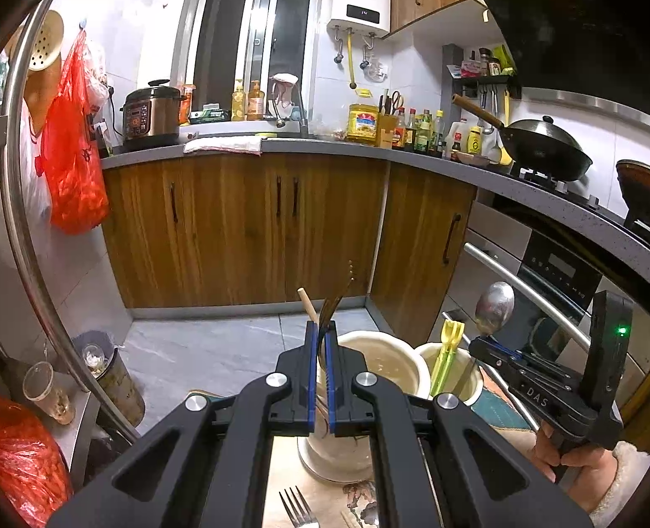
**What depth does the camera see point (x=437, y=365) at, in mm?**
225

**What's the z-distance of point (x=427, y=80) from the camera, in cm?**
107.6

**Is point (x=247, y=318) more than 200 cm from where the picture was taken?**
no

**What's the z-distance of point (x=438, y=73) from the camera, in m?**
1.059

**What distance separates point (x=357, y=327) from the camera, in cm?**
117.9

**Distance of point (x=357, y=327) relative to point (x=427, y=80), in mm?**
1388

